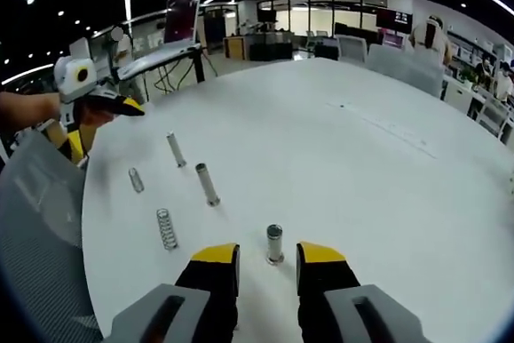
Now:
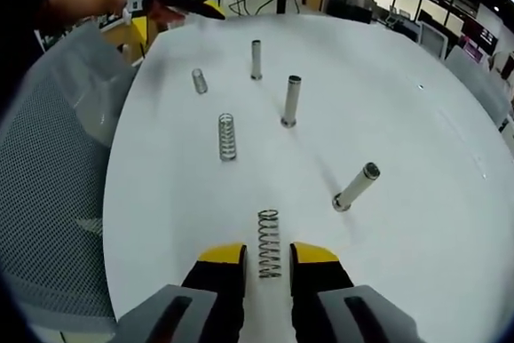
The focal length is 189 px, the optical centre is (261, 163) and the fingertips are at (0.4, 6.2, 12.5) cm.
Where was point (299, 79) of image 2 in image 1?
[205, 166]
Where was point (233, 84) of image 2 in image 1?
[164, 176]
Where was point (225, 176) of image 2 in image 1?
[171, 261]
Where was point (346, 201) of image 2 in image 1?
[277, 254]
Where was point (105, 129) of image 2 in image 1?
[72, 228]
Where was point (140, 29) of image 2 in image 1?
[75, 143]
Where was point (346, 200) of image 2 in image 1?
[276, 253]
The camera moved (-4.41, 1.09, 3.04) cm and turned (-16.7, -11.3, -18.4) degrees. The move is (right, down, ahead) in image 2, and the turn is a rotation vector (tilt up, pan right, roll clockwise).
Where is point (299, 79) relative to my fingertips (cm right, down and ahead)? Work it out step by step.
In image 1: (205, 166)
Lens distortion: too large to triangulate
Depth ≈ 15.3 cm
Right of the camera ≈ 3.3 cm
Down from the camera ≈ -7.4 cm
From the fingertips = (right, down, depth) - fingertips = (3.3, -7.4, 15.3) - (0.4, 6.2, 12.5) = (2.9, -13.6, 2.8) cm
Would closing now pinch that exact spot? no
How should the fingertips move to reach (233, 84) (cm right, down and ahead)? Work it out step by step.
In image 1: (164, 176)
Lens distortion: too large to triangulate
Depth ≈ 24.3 cm
Right of the camera ≈ -3.8 cm
Down from the camera ≈ -10.8 cm
From the fingertips = (right, down, depth) - fingertips = (-3.8, -10.8, 24.3) - (0.4, 6.2, 12.5) = (-4.2, -17.0, 11.8) cm
Would closing now pinch that exact spot? no
